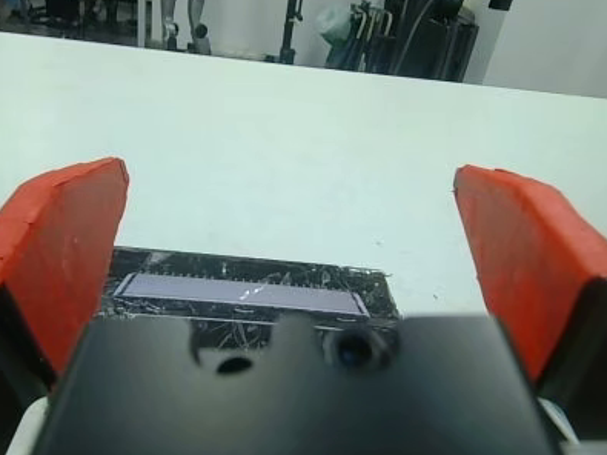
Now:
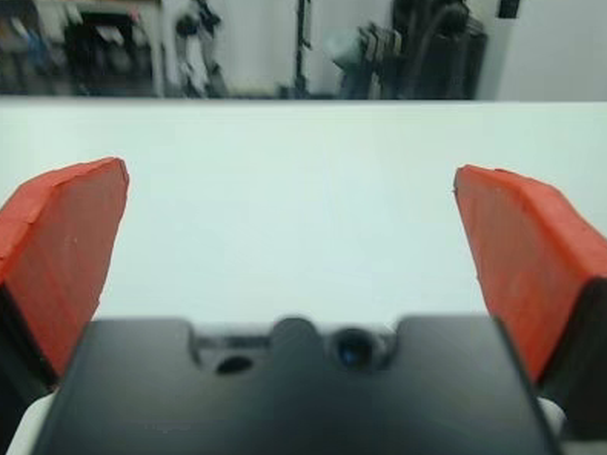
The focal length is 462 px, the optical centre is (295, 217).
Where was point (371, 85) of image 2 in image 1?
[358, 63]
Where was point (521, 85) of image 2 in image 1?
[507, 73]
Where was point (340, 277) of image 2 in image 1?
[305, 232]
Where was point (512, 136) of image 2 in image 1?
[489, 119]
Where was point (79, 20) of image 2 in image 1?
out of view
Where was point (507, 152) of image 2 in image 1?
[483, 134]
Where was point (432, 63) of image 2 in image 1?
[420, 48]
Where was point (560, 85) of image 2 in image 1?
[542, 84]
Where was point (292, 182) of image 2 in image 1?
[267, 140]
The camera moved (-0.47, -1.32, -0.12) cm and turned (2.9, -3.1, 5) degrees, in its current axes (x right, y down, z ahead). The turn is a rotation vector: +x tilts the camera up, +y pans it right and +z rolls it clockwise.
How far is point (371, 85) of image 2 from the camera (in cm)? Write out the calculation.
Match in image 1: (358, 63)
Lens distortion: small
Corrected for the turn = (358, 63) rotated by (-2.9, 3.1, -5) degrees = (370, 82)
Parallax in y = 82 - 85 = -3 px, too small to triangulate
Estimated depth: about 240.6 cm
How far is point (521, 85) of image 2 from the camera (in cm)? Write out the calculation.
Match in image 1: (507, 73)
Lens distortion: small
Corrected for the turn = (507, 73) rotated by (-2.9, 3.1, -5) degrees = (522, 76)
Parallax in y = 76 - 85 = -9 px, too small to triangulate
Estimated depth: about 238.0 cm
